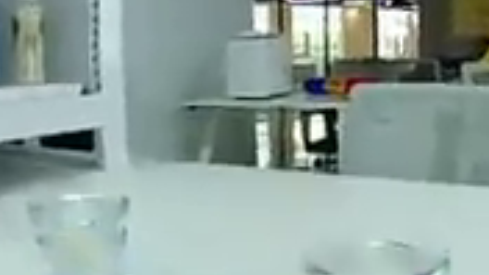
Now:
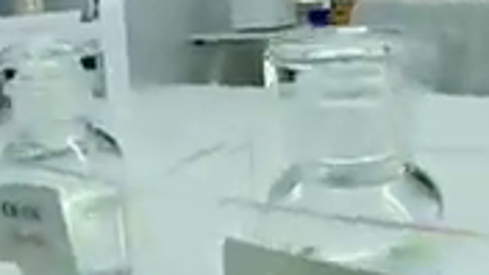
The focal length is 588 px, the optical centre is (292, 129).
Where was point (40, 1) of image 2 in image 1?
[41, 70]
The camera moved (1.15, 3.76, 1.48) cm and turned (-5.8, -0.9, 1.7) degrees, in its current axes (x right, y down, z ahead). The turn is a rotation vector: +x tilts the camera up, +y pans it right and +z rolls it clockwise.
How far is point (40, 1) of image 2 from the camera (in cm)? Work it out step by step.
Same point in image 1: (41, 70)
Lens distortion: too large to triangulate
Depth ~ 99.5 cm
